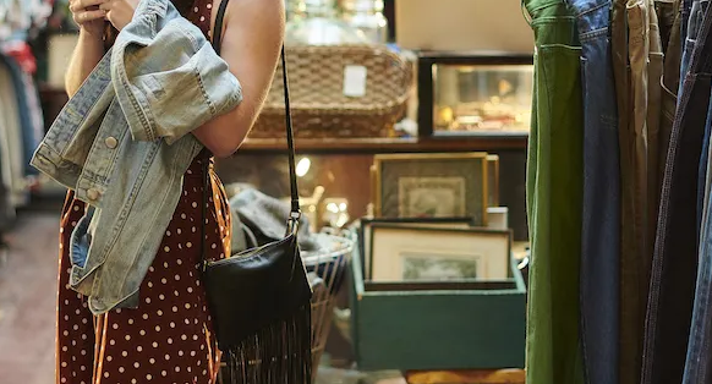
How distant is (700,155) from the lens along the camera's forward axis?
2287 millimetres

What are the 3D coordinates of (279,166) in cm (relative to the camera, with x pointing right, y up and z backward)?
(-21, 7, -386)

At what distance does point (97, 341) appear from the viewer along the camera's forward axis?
2492 mm

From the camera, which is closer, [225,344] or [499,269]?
[225,344]

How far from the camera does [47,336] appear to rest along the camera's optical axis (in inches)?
219

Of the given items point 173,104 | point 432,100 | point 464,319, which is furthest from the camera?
point 432,100

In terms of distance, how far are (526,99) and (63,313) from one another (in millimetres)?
1703

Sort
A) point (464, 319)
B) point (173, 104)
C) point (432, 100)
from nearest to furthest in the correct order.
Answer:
1. point (173, 104)
2. point (464, 319)
3. point (432, 100)

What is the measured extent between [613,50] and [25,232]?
611cm

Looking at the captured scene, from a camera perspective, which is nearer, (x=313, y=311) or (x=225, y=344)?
(x=225, y=344)

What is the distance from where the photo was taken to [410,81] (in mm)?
3807

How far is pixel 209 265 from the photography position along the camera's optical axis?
8.08 feet

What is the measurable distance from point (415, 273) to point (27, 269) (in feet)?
13.1

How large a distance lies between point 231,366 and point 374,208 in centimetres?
118

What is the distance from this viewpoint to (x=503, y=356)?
10.5ft

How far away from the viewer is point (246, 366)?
103 inches

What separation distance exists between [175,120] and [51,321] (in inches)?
143

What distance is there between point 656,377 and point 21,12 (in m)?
4.80

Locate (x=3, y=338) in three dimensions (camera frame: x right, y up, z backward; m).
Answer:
(-1.38, -0.57, -5.56)

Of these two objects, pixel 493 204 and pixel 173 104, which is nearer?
pixel 173 104

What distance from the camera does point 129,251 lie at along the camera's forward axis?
2350 millimetres

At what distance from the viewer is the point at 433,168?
3.69 metres

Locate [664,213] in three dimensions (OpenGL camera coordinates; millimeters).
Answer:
(515, -35, -2327)
